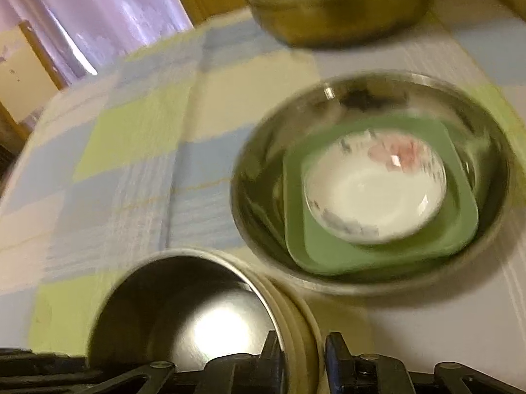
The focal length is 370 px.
Input: From this photo, how wide is the small white dish at (373,186)?
Output: That'd be about 0.105 meters.
Input: how far is the green square plate at (313,248) from the bowl at (343,100) in real life
Output: They're about 0.139 meters apart.
